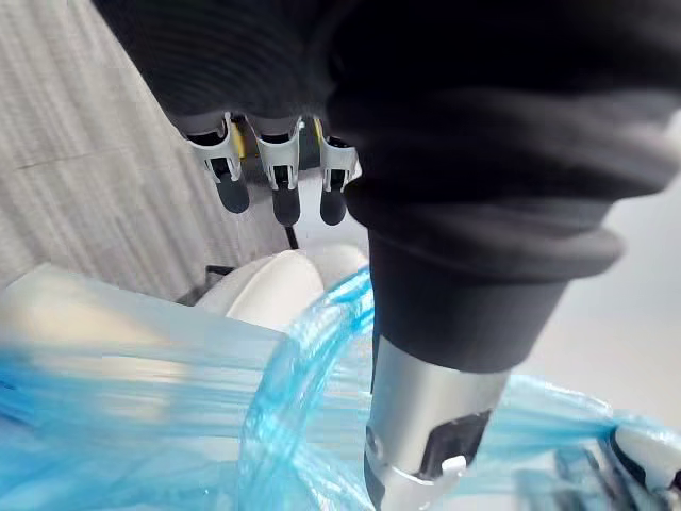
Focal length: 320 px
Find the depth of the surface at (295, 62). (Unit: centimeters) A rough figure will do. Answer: Roughly 6 centimeters
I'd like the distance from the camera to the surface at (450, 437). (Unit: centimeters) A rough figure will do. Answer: Roughly 8 centimeters
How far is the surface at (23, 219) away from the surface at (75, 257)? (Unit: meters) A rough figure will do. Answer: Roughly 0.11 meters
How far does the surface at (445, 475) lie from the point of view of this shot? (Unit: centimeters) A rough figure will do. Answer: Roughly 8 centimeters
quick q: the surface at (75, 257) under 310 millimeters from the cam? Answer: No
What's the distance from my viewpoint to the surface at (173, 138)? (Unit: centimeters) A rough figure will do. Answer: Roughly 95 centimeters
